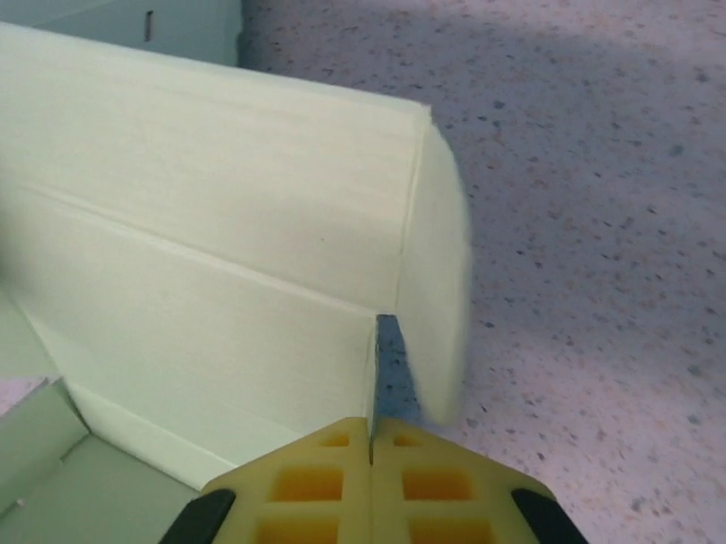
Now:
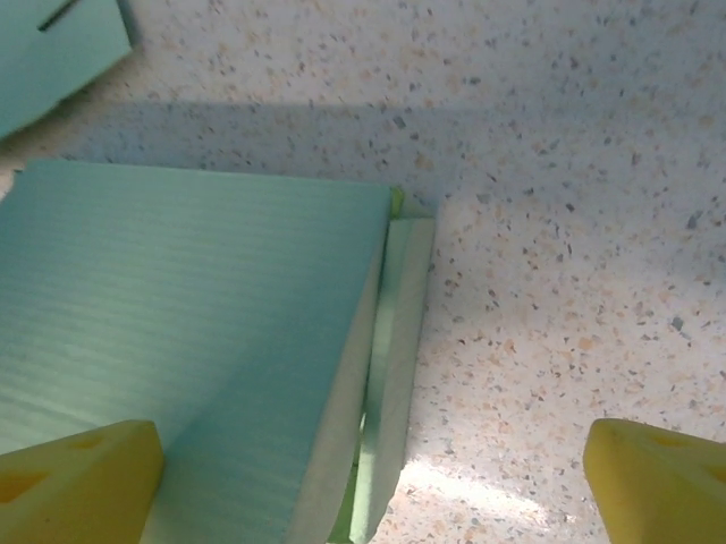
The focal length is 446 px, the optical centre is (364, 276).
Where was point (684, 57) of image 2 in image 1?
[652, 369]
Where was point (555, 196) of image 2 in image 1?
[531, 442]
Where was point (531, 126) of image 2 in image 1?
[525, 378]
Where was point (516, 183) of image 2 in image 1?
[502, 420]
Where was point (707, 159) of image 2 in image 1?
[656, 456]
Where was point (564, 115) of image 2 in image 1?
[553, 378]
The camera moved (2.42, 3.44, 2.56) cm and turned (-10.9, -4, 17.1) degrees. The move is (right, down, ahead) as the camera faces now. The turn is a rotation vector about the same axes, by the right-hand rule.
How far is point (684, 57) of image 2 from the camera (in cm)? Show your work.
Match in image 1: (652, 369)
Lens distortion: small
With the camera's turn undone = (652, 369) rotated by (10.9, 4, -17.1) degrees = (700, 189)
Parallax in y = 189 - 57 = 132 px
Pixels from centre = 189 - 276 = -87 px
Depth = (focal length · move down - pixels from centre · move ahead) / parallax = (446 · 3.44 - (-87) · 2.56) / 132 = (1534.24 - (-222.72)) / 132 = 1756.96 / 132 = 13.3 cm
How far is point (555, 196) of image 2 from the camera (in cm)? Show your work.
Match in image 1: (531, 442)
Lens distortion: small
With the camera's turn undone = (531, 442) rotated by (10.9, 4, -17.1) degrees = (589, 296)
Parallax in y = 296 - 196 = 100 px
Pixels from centre = 296 - 276 = 20 px
Depth = (focal length · move down - pixels from centre · move ahead) / parallax = (446 · 3.44 - 20 · 2.56) / 100 = (1534.24 - 51.2) / 100 = 1483.04 / 100 = 14.8 cm
